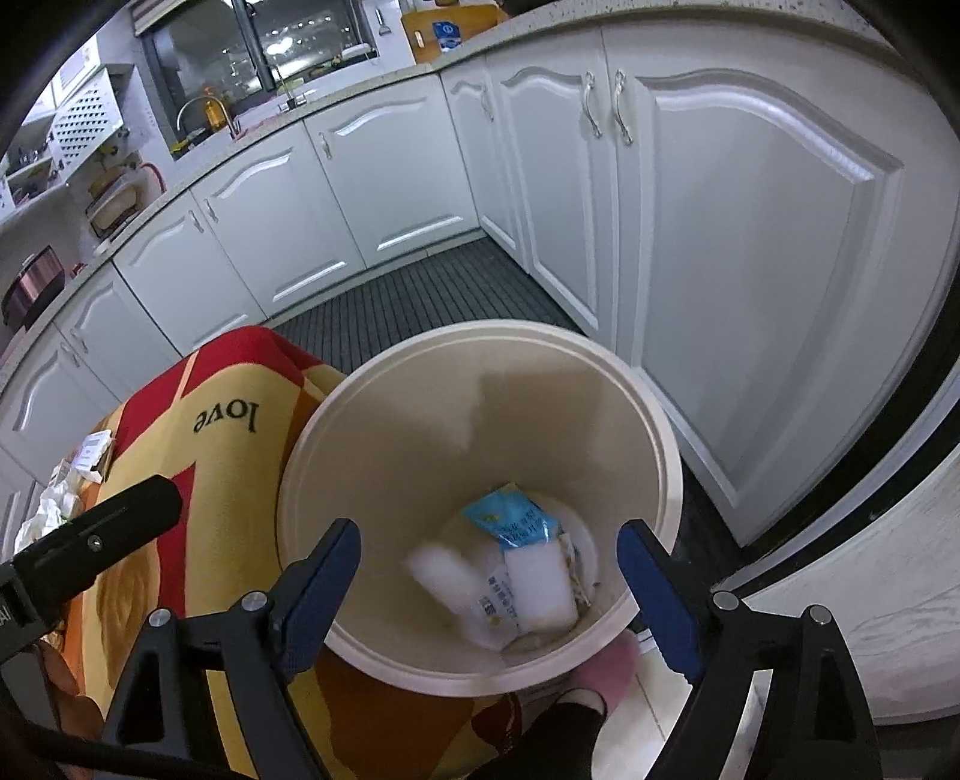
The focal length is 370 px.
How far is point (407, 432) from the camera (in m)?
0.34
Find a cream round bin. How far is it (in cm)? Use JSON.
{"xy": [465, 410], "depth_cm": 34.6}
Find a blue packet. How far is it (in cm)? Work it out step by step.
Pixel: (504, 513)
Opposite edges: (496, 537), (530, 500)
Apparent size = sqrt((530 - 496)**2 + (537 - 500)**2) = 50 px
Real size ~ 5.9 cm
Depth = focal length * real size / apparent size = 370 * 5.9 / 50 = 43.7 cm
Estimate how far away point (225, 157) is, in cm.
73.4
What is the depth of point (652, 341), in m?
0.56
